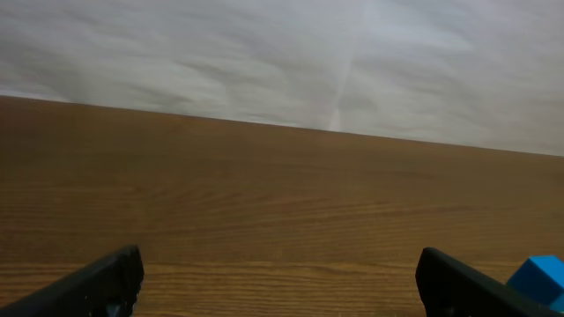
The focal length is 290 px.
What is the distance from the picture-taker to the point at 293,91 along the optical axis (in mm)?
619

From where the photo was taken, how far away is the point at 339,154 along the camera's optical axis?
57.9 centimetres

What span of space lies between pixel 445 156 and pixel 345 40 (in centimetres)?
36.3

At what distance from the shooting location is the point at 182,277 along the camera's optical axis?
0.918ft

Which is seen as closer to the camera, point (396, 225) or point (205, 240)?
point (205, 240)

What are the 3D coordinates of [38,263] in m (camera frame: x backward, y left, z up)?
(-0.265, 0.224, -0.098)

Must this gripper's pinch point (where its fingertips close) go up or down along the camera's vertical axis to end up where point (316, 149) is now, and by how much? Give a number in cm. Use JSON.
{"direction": "up", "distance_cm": 5.6}

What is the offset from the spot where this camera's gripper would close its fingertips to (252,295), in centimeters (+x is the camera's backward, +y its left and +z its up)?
(-18.0, 2.4, -9.7)

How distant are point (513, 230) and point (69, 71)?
0.831 m

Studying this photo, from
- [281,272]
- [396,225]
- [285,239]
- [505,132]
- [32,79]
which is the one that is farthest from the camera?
[505,132]

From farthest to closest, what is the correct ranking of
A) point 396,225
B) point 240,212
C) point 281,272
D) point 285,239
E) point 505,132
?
point 505,132 > point 396,225 > point 240,212 > point 285,239 > point 281,272

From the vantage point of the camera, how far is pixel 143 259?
290 mm

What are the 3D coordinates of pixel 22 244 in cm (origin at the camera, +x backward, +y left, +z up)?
(-28.0, 25.2, -8.4)

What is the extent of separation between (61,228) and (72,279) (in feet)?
0.975

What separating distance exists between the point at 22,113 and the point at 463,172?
0.868 m

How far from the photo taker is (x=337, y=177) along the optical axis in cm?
50.1

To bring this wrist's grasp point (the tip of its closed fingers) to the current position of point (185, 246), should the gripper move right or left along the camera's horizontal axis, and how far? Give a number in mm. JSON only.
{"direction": "left", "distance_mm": 101}

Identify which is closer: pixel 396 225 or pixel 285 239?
pixel 285 239

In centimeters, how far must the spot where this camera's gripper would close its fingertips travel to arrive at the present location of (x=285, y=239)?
26.1

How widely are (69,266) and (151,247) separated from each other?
0.237ft

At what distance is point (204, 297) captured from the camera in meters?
0.267

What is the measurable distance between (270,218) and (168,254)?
13.4 centimetres

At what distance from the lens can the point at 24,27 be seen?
49.0 centimetres

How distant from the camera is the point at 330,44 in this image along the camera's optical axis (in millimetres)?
578

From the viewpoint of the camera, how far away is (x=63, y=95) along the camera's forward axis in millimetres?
558

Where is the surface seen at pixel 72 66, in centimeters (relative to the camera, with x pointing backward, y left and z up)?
(-53.4, 38.6, 17.5)

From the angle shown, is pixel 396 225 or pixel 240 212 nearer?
pixel 240 212
